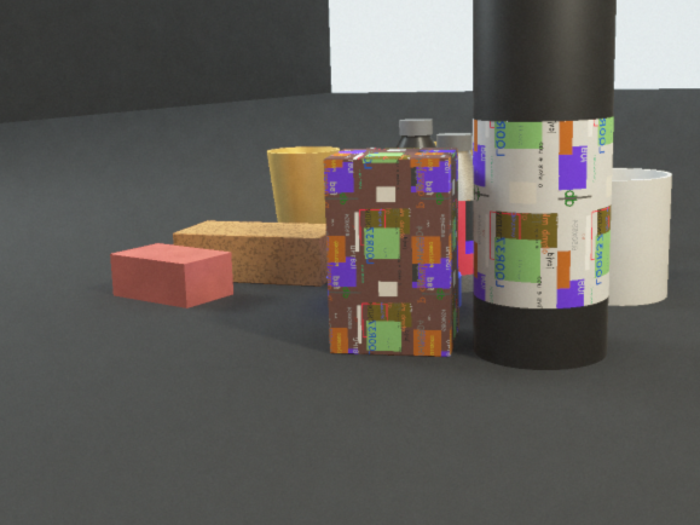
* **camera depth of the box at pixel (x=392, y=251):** 25in.
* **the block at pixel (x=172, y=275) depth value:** 32in.
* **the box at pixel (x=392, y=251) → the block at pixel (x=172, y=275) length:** 9in.
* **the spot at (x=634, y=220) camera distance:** 30in.
